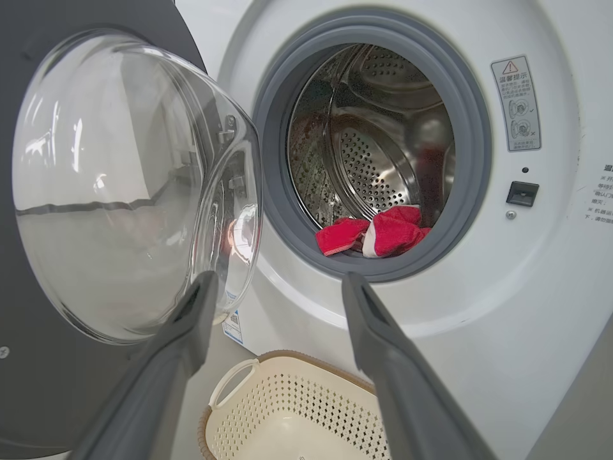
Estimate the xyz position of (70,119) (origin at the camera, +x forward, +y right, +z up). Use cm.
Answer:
(19.8, -16.0, 7.6)

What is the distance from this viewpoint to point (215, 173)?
0.30m

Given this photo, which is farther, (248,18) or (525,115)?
(248,18)

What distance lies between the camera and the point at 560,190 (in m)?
0.29

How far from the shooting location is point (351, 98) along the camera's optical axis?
2.541 ft

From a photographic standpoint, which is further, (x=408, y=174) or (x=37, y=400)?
(x=408, y=174)

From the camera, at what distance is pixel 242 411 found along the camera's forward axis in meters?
0.51

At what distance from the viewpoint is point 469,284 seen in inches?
14.72

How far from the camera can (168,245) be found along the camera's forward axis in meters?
0.26

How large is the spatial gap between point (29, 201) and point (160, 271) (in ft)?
0.35

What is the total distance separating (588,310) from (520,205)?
112 millimetres

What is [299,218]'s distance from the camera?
56.4cm

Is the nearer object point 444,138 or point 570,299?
point 570,299

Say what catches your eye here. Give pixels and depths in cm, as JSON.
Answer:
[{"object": "clothes", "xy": [378, 232], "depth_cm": 49.5}]

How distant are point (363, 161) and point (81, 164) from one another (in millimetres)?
694

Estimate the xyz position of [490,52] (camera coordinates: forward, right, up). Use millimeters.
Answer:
(300, 160, 155)

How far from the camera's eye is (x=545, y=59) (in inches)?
10.93

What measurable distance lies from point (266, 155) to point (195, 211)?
25.0cm
